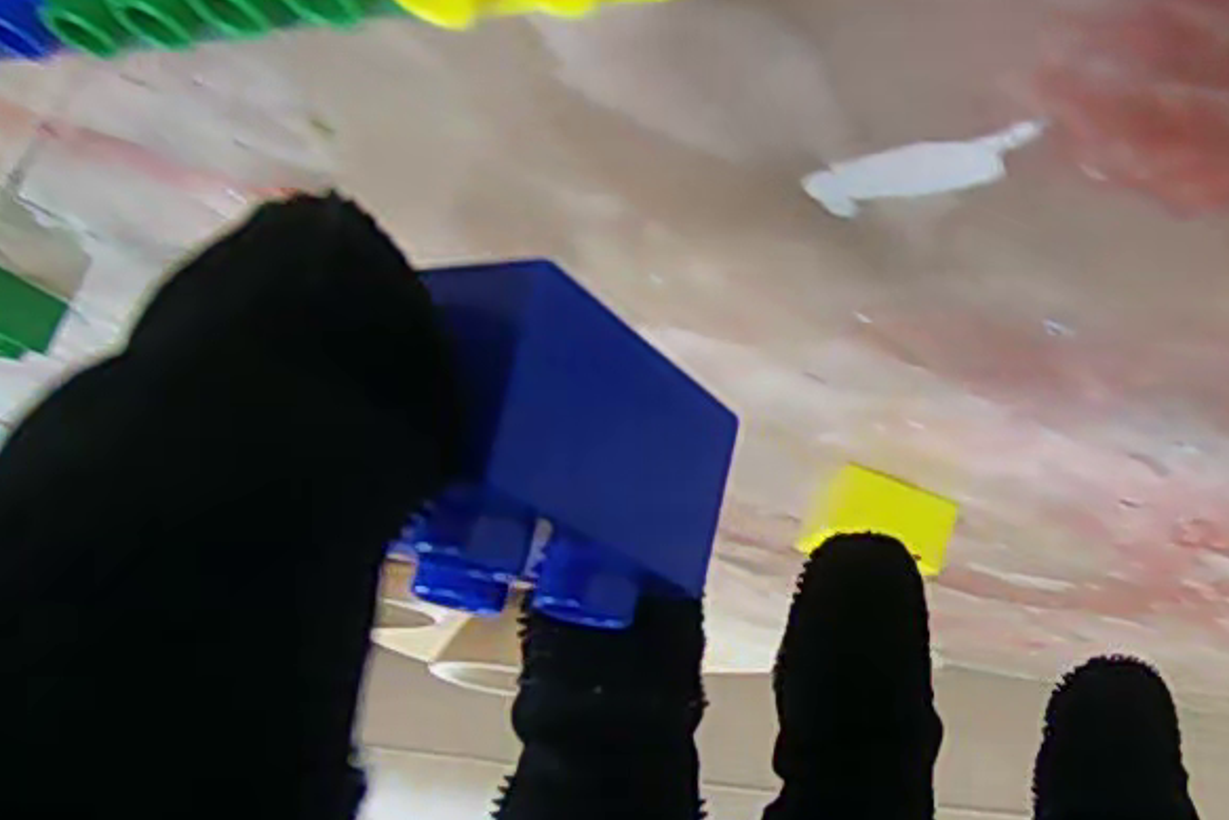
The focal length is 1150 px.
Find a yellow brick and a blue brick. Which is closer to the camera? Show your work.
Yellow brick: at (867, 502), depth ~ 29.7 cm
Blue brick: at (576, 513), depth ~ 11.1 cm
Comparison: 11.1 < 29.7
Answer: blue brick
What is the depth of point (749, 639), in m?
0.556
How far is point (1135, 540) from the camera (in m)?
0.288
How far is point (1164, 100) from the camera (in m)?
0.135
